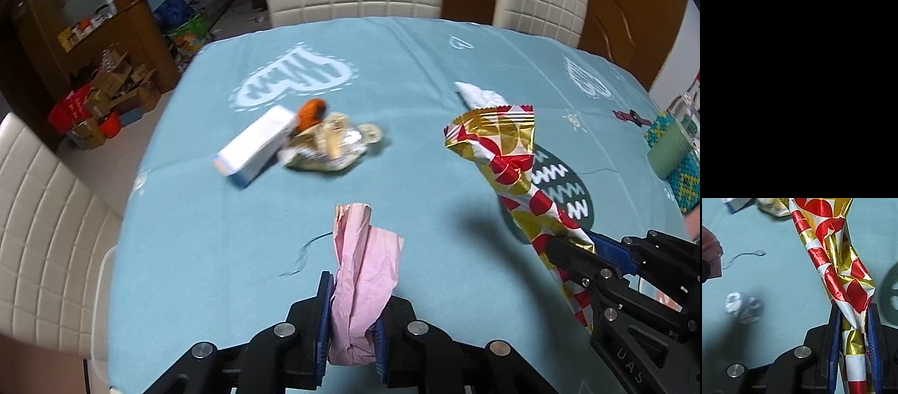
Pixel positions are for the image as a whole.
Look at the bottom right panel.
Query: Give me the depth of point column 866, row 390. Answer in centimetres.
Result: Maybe 9.4 centimetres.
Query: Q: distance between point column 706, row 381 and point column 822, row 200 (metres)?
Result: Around 0.207 metres.
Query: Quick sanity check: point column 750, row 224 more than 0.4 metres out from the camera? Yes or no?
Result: no
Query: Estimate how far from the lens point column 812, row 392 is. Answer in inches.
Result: Point column 812, row 392 sits about 2.7 inches away.
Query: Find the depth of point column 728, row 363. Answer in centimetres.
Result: Depth: 20.7 centimetres.
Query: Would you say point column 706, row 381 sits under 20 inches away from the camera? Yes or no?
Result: yes
